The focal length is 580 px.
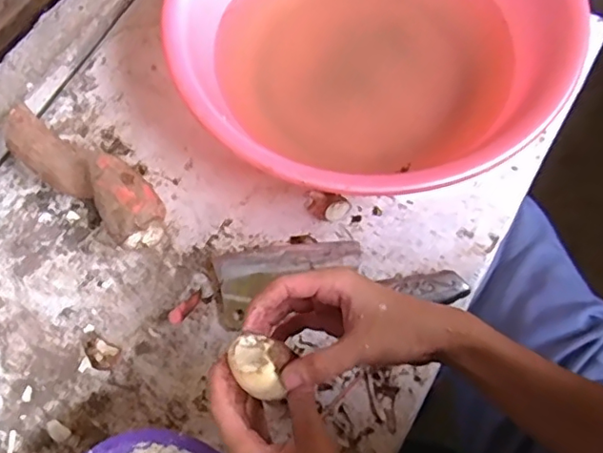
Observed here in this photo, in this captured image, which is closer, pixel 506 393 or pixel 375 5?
pixel 506 393

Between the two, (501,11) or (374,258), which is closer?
(374,258)

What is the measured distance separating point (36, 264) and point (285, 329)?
1.050 ft

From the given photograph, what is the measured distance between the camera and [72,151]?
626mm

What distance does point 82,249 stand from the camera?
0.626m

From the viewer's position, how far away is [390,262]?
2.014 ft

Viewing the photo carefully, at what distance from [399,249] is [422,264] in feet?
0.092

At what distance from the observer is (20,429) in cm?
54.4

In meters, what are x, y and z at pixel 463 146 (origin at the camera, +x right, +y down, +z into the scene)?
(0.172, -0.084, 0.645)

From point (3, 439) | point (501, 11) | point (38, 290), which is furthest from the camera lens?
point (501, 11)

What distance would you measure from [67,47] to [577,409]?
68.6 centimetres

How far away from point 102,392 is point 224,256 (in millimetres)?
187

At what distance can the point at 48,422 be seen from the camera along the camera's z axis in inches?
21.45

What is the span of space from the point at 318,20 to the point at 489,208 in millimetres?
301

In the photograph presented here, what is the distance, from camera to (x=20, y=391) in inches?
22.03

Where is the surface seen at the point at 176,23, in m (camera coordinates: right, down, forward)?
(-0.130, -0.208, 0.601)

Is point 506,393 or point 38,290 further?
point 38,290

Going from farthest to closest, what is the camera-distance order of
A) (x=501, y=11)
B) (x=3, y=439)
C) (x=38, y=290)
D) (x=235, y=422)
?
(x=501, y=11), (x=38, y=290), (x=3, y=439), (x=235, y=422)

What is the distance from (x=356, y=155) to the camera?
0.662 meters

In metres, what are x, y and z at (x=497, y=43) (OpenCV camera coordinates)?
(0.215, -0.201, 0.675)

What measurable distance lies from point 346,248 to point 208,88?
21.8cm

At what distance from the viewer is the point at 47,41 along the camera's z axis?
731 millimetres

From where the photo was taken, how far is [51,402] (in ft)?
1.822
